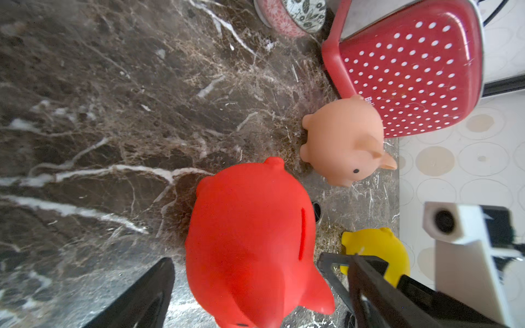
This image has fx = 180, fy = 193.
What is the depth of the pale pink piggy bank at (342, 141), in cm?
23.5
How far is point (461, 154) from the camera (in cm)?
62.6
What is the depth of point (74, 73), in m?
0.129
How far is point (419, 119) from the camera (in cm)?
35.4
